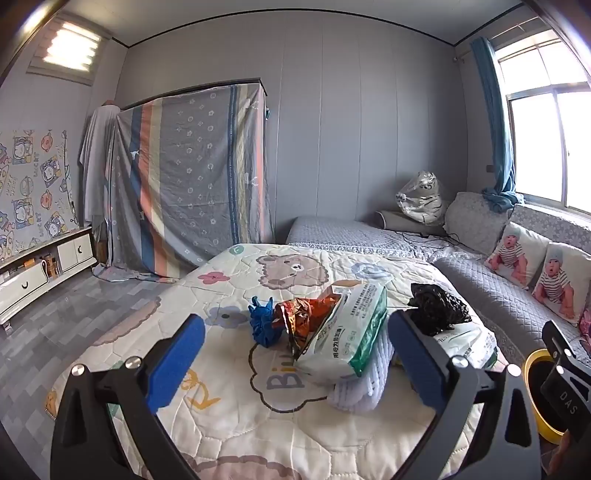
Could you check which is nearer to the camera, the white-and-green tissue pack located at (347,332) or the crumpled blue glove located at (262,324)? The white-and-green tissue pack.
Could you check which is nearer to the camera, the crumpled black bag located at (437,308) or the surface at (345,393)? The surface at (345,393).
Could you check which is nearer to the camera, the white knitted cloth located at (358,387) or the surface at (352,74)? The white knitted cloth located at (358,387).
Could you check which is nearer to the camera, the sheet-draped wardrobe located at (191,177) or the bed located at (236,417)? The bed.
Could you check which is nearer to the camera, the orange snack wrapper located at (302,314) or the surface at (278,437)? The surface at (278,437).
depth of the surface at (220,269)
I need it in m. 0.611 m.
